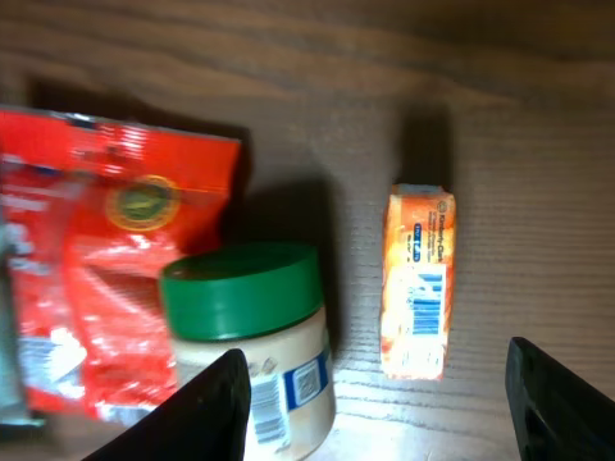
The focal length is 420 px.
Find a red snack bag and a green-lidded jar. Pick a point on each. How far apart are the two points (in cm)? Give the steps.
Red snack bag: at (113, 186), depth ~ 18.4 cm
Green-lidded jar: at (241, 293), depth ~ 15.0 cm
Offset across the image ~ 8.0 cm
Depth offset = 18.4 - 15.0 = 3.4 cm
Distance = sqrt(offset across the image**2 + depth offset**2) = sqrt(8.0**2 + 3.4**2) = 8.7 cm
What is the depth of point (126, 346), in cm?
19.0
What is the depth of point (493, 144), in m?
0.197
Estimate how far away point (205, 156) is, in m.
0.187
